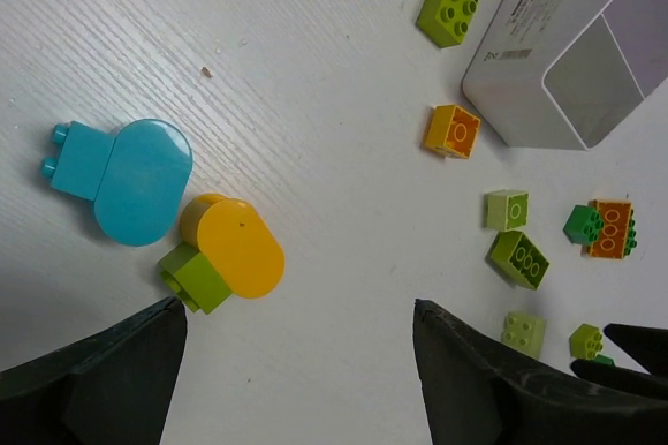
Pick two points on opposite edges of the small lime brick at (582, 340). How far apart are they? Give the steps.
Actual size ≈ 4.1 cm
Edges: (569, 338), (602, 344)
Size in the image = √((602 - 569)² + (344 - 338)²) = 34 px
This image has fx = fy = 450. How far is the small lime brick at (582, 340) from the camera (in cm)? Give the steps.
Distance = focal length × actual size / size in the image = 450 × 4.1 / 34 = 54.3 cm
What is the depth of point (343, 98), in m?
0.305
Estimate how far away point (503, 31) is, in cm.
34.5
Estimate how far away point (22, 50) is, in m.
0.208
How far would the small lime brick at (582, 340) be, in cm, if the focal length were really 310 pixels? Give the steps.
Distance = focal length × actual size / size in the image = 310 × 4.1 / 34 = 37.4 cm
